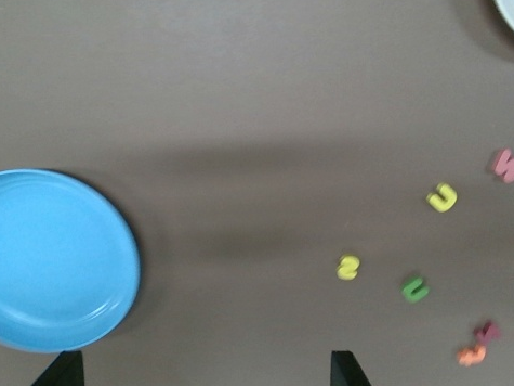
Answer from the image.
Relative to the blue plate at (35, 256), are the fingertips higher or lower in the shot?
The fingertips are lower in the shot.

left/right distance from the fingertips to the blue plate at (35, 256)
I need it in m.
My estimate is 0.196 m left.

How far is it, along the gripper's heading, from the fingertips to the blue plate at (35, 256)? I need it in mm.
264 mm from the fingertips.

